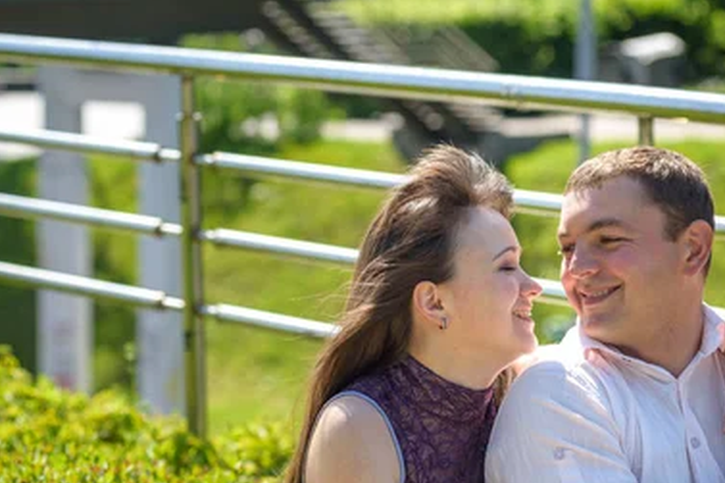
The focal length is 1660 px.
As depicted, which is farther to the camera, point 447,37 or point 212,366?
point 447,37

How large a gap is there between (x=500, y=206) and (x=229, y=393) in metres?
17.0

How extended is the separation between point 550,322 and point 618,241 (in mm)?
13528

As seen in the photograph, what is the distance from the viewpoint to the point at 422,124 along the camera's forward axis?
27802 millimetres

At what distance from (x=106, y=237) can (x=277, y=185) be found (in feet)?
9.22

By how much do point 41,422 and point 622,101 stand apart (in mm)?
1958

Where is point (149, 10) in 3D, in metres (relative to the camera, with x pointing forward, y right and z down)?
(27.04, -3.44, -3.72)

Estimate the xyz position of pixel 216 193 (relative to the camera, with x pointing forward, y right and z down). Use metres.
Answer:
(26.09, -2.29, -0.75)

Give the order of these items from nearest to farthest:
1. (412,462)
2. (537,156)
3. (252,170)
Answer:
1. (412,462)
2. (252,170)
3. (537,156)

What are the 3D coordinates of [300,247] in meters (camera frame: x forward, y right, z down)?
(4.33, -0.16, 0.02)

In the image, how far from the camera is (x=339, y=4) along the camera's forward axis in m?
31.9

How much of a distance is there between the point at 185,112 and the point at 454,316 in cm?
198

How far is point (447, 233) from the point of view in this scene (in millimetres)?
2704

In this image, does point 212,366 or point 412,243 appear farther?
point 212,366

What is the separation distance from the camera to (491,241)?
2.70 meters

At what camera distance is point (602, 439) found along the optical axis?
2616 mm

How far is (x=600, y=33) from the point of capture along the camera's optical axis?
36.7m

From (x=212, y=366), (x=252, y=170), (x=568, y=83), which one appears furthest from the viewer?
(x=212, y=366)

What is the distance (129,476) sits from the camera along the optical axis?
3.85 metres

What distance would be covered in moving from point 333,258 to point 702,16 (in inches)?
1293

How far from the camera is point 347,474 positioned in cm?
255

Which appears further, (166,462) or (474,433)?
(166,462)

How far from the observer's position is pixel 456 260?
8.83 ft
